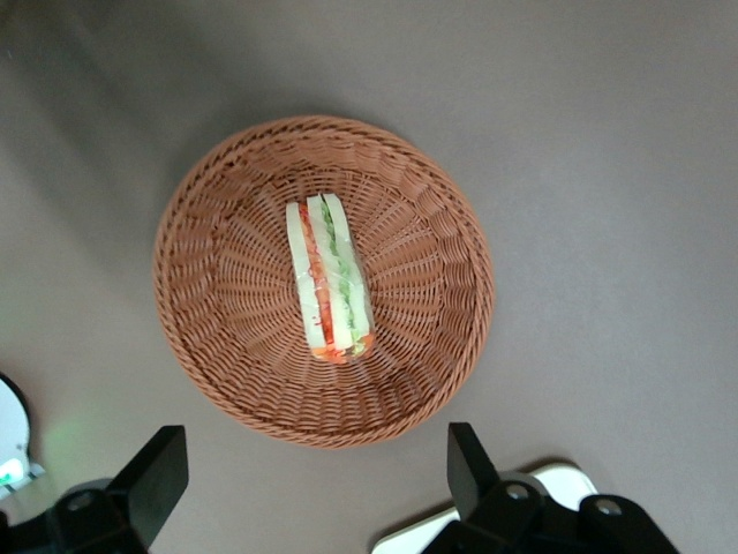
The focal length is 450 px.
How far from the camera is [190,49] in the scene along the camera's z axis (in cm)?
38.2

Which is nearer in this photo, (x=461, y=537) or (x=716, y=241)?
(x=461, y=537)

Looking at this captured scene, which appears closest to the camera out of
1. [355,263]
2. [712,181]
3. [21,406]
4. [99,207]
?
[355,263]

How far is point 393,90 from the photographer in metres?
0.375

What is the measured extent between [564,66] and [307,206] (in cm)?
23.8

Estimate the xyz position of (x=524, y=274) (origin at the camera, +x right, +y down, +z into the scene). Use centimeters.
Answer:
(13.9, -0.8, 41.0)

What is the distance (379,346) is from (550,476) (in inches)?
9.05

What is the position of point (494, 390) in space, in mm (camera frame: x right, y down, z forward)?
(122, 108, 446)

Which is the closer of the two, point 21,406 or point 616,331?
point 616,331

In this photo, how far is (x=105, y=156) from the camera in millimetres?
416

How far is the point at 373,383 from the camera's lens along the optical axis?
0.446 meters

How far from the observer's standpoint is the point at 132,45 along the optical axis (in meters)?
0.386

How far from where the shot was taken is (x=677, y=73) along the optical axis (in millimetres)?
352

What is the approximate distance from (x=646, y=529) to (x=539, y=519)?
21 mm

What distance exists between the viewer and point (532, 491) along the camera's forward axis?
106 millimetres

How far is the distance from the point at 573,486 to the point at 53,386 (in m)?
0.577

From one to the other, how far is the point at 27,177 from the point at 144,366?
21.7 centimetres

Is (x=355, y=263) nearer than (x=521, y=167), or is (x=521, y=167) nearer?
(x=355, y=263)

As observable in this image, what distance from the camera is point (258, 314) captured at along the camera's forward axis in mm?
427

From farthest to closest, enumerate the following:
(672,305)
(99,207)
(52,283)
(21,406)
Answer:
(21,406) → (52,283) → (99,207) → (672,305)

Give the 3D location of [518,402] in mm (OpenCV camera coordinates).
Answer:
(147, 120, 448)

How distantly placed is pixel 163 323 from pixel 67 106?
218 millimetres

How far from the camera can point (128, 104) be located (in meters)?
0.401
